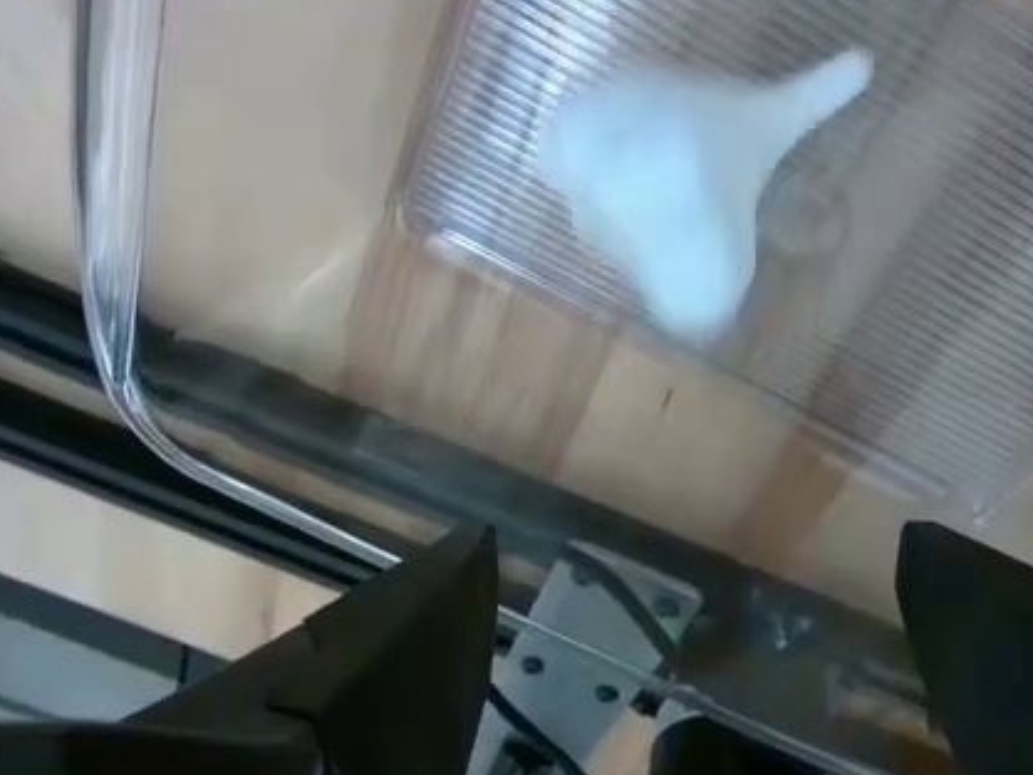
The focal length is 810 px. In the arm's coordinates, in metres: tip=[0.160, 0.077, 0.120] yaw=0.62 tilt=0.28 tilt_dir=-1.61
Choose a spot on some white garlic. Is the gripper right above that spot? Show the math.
White garlic: pixel (679, 164)
Spot straight below the gripper: (747, 237)
Error right in the image ≈ -0.018 m
Error up in the image ≈ 0.019 m
Image right, in the arm's axes = (cos(yaw), sin(yaw)) = (cos(0.62), sin(0.62)) = (0.814, 0.581)
Image up, in the arm's axes = (-sin(yaw), cos(yaw)) = (-0.581, 0.814)
Move = error right × image right + error up × image up = -0.018 × (0.814, 0.581) + 0.019 × (-0.581, 0.814) = (-0.026, 0.005) m
Target = tip + move = (0.160, 0.077) + (-0.026, 0.005) = (0.134, 0.082) m
Length of the move = √((-0.026)² + 0.005²) = 0.026 m
Lined up (within 0.02 m)? 0.026 ≥ 0.02, so no
